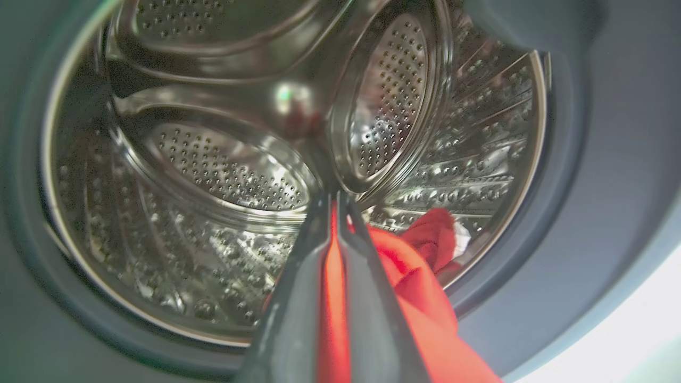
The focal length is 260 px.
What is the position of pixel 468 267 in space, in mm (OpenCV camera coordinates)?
(138, 88, 277)

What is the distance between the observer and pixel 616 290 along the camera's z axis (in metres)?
0.16

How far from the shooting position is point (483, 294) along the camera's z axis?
246mm

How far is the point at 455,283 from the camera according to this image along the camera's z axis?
0.927 ft

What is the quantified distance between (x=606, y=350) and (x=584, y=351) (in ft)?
0.09

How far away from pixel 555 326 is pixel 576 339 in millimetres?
19

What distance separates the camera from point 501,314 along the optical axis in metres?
0.22

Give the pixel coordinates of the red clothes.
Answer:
[421,266]

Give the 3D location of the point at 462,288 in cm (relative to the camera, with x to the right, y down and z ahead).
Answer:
(12.7, 10.6, 26.8)

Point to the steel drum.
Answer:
(224, 171)

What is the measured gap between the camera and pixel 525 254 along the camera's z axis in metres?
0.23

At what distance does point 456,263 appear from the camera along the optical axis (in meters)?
0.29

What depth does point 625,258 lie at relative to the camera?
15.2 centimetres

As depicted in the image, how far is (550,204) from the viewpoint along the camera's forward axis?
0.700ft
